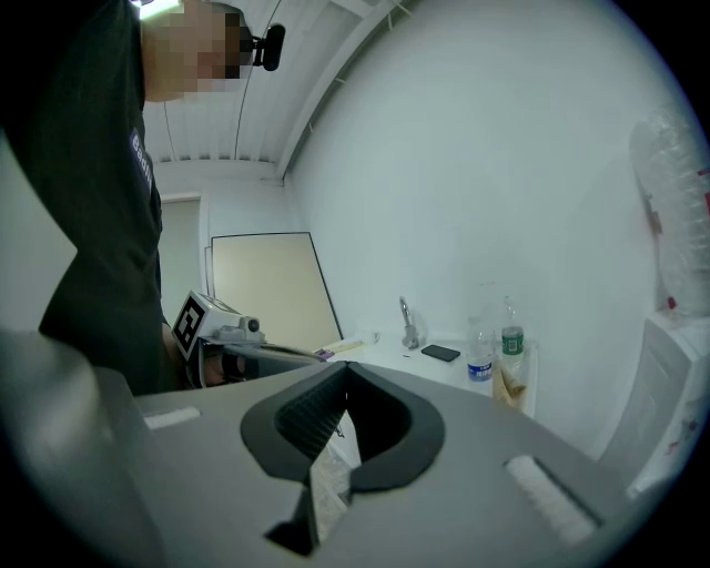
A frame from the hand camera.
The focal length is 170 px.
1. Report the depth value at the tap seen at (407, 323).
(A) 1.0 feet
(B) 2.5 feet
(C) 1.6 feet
B
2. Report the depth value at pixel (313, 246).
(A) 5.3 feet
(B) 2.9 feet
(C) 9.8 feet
A
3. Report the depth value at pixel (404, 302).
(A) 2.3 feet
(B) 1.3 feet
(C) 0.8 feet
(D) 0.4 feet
A
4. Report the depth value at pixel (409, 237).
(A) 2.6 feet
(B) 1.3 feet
A
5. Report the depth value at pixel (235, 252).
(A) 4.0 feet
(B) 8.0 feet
A
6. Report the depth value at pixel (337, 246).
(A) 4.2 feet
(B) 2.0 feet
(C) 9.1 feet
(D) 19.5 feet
A
